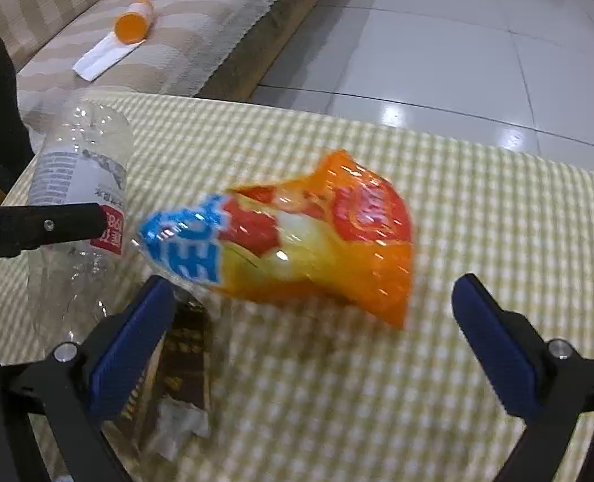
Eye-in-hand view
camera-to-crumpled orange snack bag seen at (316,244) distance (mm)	146
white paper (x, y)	(103,56)
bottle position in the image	(77,177)
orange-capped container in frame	Yes
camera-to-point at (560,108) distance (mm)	776
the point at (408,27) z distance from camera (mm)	1049
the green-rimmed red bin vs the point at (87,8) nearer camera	Green-rimmed red bin not visible
